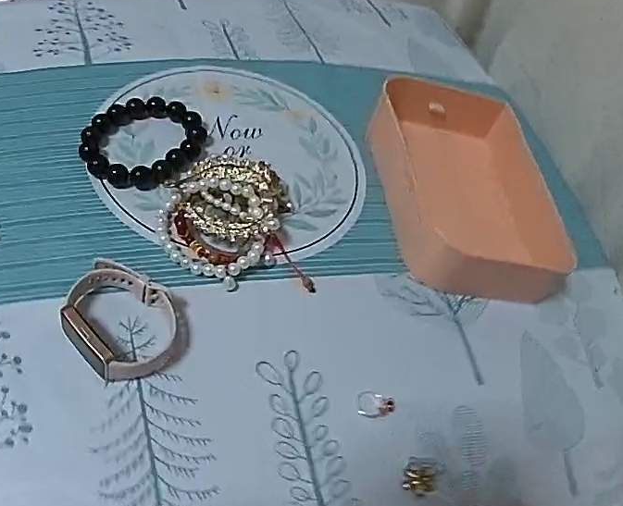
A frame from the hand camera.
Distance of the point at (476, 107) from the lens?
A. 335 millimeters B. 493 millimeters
B. 493 millimeters
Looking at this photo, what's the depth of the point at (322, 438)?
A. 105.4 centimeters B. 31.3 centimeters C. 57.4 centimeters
B. 31.3 centimeters
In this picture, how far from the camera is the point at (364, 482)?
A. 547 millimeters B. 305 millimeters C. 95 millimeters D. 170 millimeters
B. 305 millimeters
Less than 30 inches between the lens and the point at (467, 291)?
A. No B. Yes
B. Yes
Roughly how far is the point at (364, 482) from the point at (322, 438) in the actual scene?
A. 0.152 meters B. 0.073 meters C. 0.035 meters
C. 0.035 meters
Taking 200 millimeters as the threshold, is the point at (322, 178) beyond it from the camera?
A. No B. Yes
B. Yes
